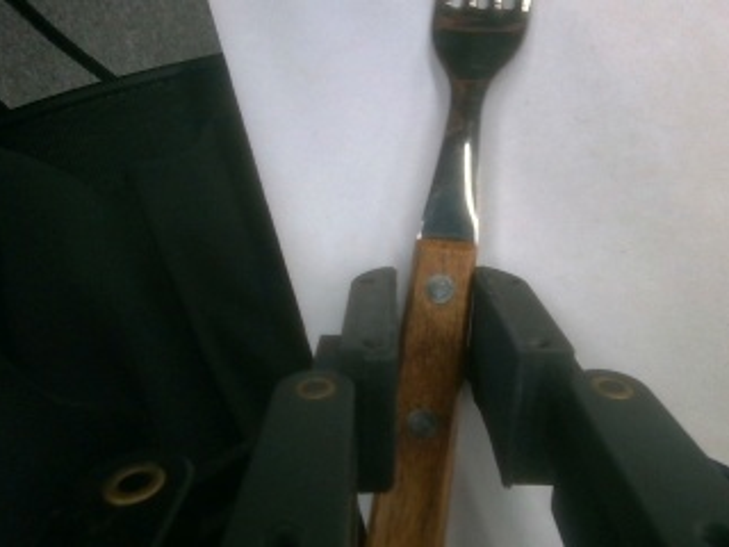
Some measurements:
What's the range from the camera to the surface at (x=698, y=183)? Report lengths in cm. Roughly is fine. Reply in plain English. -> Seen from the camera, the surface at (x=698, y=183) lies at a depth of 11 centimeters.
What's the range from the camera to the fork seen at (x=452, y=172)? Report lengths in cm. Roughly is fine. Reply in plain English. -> Seen from the camera, the fork seen at (x=452, y=172) lies at a depth of 12 centimeters.
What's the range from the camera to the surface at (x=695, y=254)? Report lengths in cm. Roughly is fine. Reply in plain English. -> Seen from the camera, the surface at (x=695, y=254) lies at a depth of 11 centimeters.
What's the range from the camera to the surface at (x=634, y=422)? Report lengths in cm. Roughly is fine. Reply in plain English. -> Seen from the camera, the surface at (x=634, y=422) lies at a depth of 6 centimeters.
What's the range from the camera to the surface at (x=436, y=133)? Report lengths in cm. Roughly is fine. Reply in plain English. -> Seen from the camera, the surface at (x=436, y=133) lies at a depth of 12 centimeters.
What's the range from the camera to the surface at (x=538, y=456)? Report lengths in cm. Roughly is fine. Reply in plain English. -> Seen from the camera, the surface at (x=538, y=456) lies at a depth of 7 centimeters.
